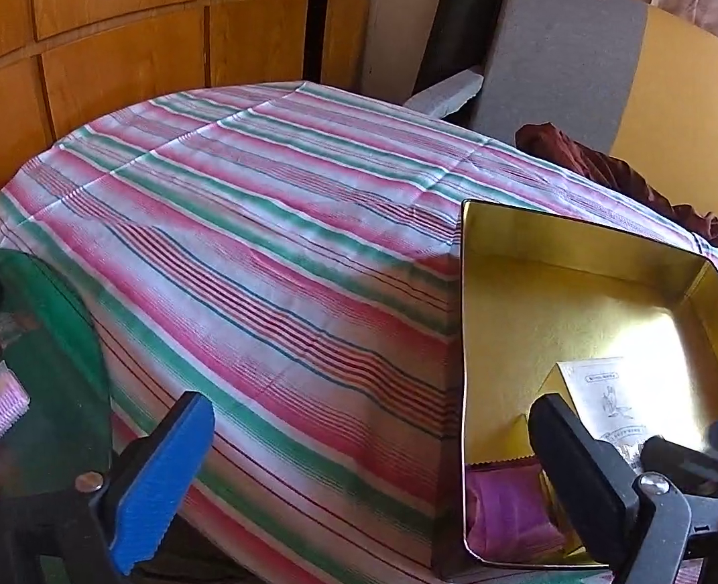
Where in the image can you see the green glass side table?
(57, 365)

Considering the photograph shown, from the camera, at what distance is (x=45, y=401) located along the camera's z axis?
0.213 m

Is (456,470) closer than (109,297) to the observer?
Yes

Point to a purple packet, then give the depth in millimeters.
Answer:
[507,506], 164 millimeters

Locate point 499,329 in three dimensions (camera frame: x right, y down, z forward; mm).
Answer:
(103, 28, 290)

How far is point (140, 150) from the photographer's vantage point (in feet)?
1.508

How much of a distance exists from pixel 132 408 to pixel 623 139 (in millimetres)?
1105

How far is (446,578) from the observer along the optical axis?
159 millimetres

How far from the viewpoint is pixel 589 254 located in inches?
13.20

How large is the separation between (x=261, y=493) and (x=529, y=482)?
0.448 feet

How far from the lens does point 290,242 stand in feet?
1.134

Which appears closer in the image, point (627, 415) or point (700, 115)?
point (627, 415)

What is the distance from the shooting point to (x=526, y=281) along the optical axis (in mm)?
330

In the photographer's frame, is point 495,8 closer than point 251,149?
No

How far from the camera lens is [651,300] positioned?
1.070 feet

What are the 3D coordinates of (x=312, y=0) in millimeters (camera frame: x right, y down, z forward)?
(-137, -810, 936)

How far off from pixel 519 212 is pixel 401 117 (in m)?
0.340

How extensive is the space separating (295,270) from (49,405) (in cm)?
21.5

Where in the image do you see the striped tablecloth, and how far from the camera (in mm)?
(265, 237), 346 mm

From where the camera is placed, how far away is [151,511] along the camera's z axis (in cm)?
7.3
